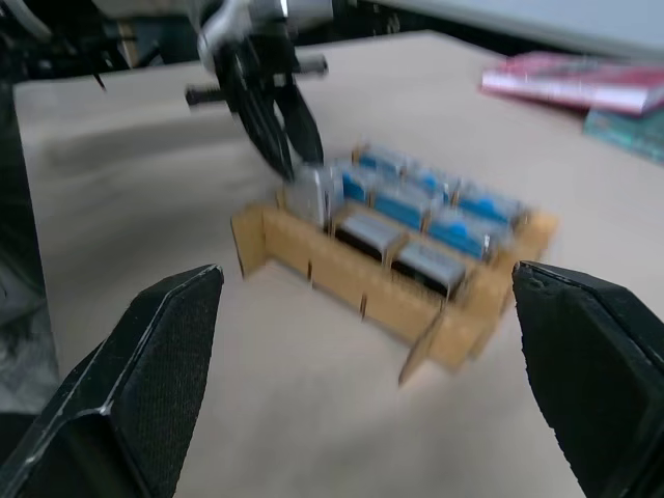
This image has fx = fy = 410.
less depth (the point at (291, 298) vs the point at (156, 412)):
point at (156, 412)
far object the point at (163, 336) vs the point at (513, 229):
point at (513, 229)
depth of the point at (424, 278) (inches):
9.6
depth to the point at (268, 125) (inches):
10.6
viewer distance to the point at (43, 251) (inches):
12.2
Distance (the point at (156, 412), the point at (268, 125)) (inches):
9.1
